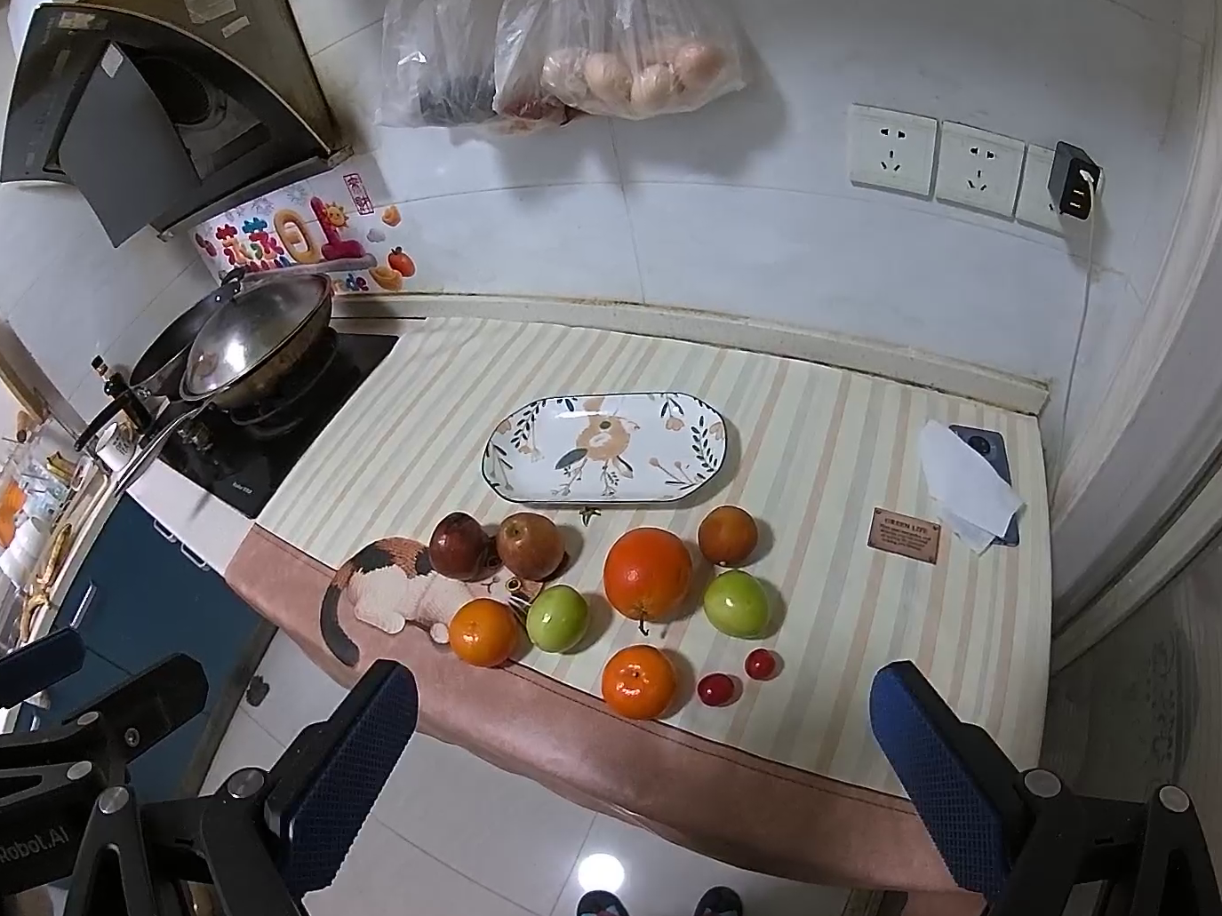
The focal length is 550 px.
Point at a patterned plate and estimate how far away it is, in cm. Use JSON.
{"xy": [505, 457], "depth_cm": 62.4}
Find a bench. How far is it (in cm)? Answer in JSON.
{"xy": [825, 439], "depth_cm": 58.8}
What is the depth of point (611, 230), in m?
0.629
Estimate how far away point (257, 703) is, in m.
1.304
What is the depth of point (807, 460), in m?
0.576
